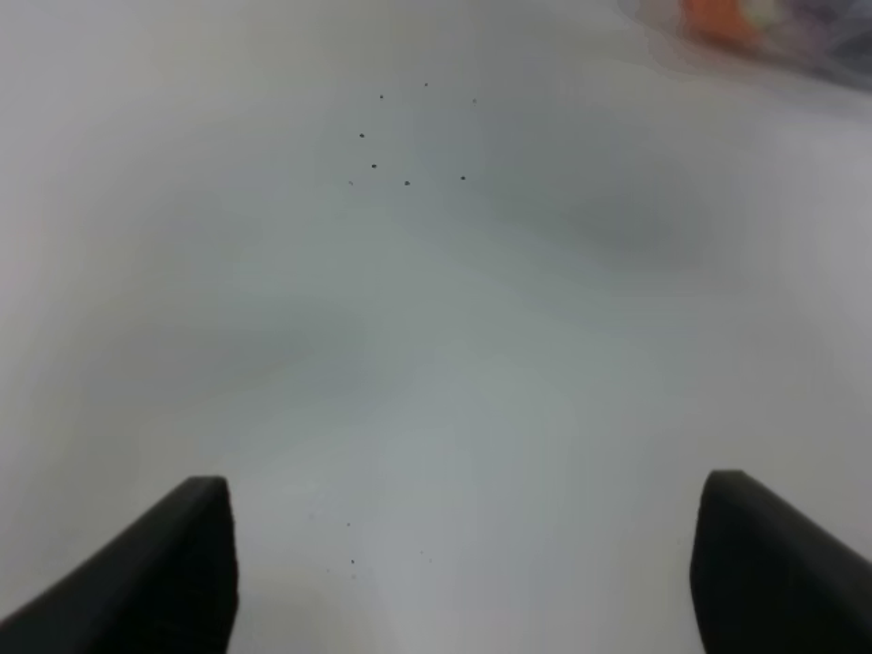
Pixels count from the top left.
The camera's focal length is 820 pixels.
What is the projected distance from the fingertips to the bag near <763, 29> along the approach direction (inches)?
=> Roughly 13.1 in
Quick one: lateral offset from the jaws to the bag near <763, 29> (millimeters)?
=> Right: 156 mm
